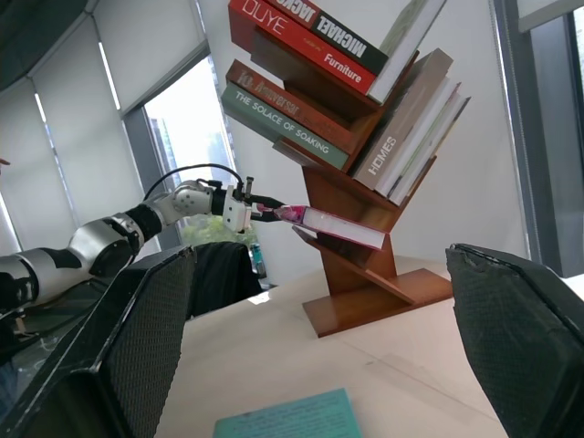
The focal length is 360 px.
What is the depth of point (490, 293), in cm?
7.9
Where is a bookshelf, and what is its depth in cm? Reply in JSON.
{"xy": [356, 264], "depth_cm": 63.1}
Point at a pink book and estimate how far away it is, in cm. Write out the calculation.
Location: (308, 218)
Opposite edges: (278, 208), (382, 242)
Span in pixels = √((382 - 278)² + (242 - 208)²) = 109 px
True span ≈ 18.4 cm
Distance = focal length × true span / span in pixels = 360 × 18.4 / 109 = 60.8 cm
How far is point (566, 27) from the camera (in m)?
0.80
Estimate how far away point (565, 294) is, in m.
0.07
